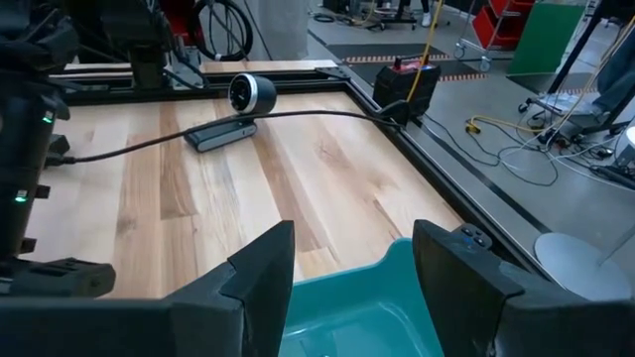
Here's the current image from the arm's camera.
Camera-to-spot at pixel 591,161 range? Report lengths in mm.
It's 2482mm away.
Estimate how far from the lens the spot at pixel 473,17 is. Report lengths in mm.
Around 4292mm.
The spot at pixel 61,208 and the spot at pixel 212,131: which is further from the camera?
The spot at pixel 212,131, by depth.
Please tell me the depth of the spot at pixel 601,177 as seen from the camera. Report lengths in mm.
It's roughly 2333mm from the lens.
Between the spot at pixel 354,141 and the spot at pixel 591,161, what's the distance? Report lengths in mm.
They're about 2834mm apart.
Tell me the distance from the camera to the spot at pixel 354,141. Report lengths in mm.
About 534mm.
